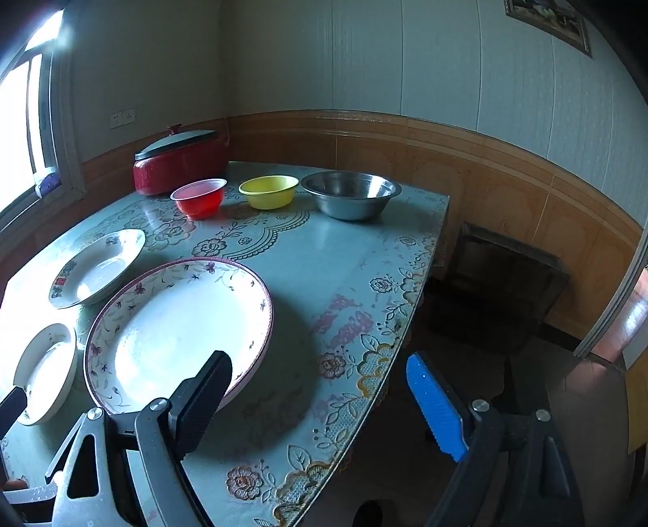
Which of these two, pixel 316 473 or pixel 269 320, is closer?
pixel 316 473

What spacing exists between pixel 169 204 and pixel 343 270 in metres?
0.500

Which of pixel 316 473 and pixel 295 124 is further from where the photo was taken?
pixel 295 124

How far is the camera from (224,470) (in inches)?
5.07

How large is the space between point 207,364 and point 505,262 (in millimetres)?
1204

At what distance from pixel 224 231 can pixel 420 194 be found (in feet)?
1.500

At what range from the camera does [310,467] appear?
0.448 feet

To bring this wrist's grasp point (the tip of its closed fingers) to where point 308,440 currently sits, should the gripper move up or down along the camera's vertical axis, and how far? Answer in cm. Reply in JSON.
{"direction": "down", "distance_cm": 7.7}

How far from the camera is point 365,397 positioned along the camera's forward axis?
18.0 cm

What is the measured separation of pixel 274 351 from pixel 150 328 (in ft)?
0.457

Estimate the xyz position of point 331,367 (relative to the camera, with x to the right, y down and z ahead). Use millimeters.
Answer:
(11, 72, 202)

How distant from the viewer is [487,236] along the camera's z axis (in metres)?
0.899

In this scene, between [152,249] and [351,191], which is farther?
[351,191]

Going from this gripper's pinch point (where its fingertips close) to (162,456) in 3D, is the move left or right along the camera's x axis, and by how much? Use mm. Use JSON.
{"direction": "left", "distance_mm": 43}

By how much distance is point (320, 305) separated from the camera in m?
0.261

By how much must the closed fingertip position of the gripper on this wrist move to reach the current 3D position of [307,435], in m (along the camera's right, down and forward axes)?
(-0.009, 0.074, 0.027)

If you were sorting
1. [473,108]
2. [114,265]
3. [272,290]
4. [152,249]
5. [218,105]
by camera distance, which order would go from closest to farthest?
[272,290]
[114,265]
[152,249]
[473,108]
[218,105]

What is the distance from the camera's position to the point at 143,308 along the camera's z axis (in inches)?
9.32

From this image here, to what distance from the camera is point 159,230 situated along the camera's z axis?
16.20 inches

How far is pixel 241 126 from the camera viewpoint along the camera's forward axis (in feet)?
4.845

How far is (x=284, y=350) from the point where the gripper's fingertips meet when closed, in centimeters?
9.5

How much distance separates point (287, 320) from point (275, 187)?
35.5 cm

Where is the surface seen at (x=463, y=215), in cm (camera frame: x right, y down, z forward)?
(77.2, -35.6, 112.8)

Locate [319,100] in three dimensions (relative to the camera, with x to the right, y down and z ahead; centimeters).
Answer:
(0.8, -104.5, 115.4)

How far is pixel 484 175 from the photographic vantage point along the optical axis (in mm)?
953

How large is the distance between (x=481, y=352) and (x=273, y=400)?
1292mm

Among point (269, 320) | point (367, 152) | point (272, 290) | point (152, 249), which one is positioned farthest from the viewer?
point (367, 152)
